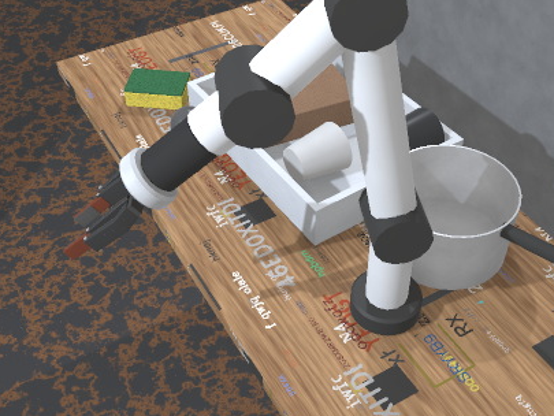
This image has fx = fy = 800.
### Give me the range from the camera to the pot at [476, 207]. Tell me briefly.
1.29 m from the camera.

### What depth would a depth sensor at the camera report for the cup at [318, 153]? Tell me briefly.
That's 1.30 m.

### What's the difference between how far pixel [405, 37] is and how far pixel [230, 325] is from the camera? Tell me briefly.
About 0.69 m.

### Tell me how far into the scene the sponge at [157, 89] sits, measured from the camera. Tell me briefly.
Somewhere near 1.49 m.

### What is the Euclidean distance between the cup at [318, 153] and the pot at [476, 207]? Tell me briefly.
It's about 0.27 m.

